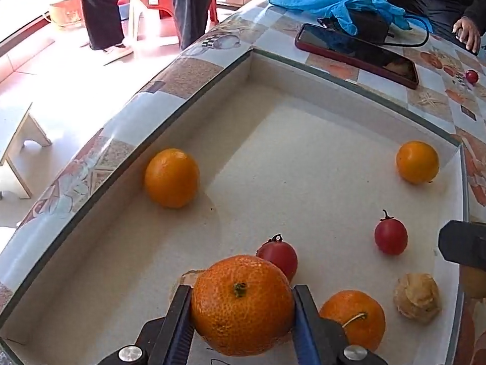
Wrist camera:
Sliding the dry husked fruit at column 418, row 298 away from the large mandarin at column 243, row 302? Push it right or left, as the camera sees it?
(a) left
(b) right
(b) right
Would pushing the dry husked fruit at column 418, row 298 to the left, as seen from the camera, move it toward the large mandarin at column 243, row 302?
(a) no
(b) yes
(b) yes
Pulled directly away from the camera, would the large mandarin at column 243, row 302 lead the way ahead of the dry husked fruit at column 418, row 298?
(a) yes
(b) no
(b) no
